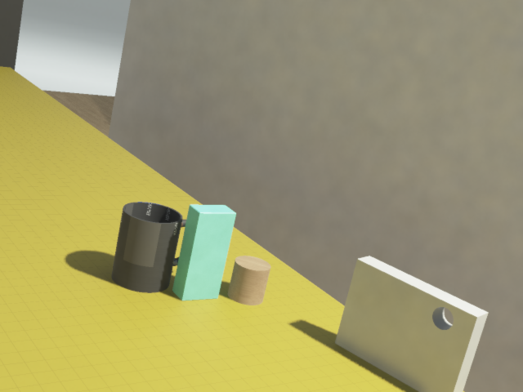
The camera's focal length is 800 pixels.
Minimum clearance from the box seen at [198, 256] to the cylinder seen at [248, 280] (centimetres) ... 1.8
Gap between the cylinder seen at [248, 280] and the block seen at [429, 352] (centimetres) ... 11.2
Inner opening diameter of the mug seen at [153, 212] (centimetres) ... 6.7
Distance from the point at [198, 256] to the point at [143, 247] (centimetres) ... 6.6
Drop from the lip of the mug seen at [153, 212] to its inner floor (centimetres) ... 8.6
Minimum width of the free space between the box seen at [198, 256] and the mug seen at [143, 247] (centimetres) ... 0.7
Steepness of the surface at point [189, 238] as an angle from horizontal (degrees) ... 90
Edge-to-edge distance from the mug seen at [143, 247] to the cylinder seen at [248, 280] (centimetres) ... 5.6
